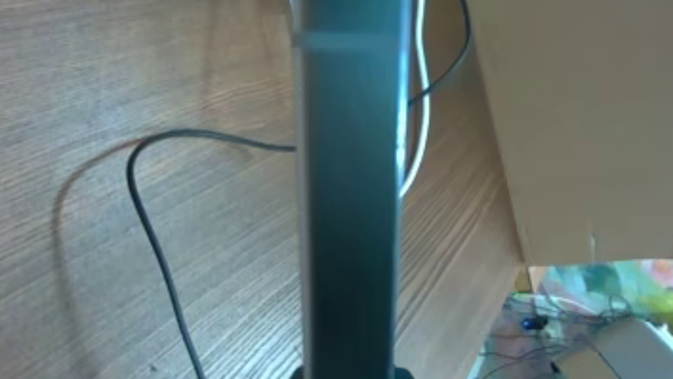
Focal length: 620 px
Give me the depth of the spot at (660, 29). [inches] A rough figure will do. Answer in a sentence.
The depth of the spot at (660, 29) is 30 inches.
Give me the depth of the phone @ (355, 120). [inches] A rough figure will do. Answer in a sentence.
The depth of the phone @ (355, 120) is 2 inches.
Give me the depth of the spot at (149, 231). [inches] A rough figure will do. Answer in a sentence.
The depth of the spot at (149, 231) is 15 inches.
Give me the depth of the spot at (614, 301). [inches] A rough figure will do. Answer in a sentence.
The depth of the spot at (614, 301) is 94 inches.
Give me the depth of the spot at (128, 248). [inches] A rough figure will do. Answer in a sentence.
The depth of the spot at (128, 248) is 15 inches.
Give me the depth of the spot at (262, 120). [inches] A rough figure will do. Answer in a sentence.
The depth of the spot at (262, 120) is 19 inches.
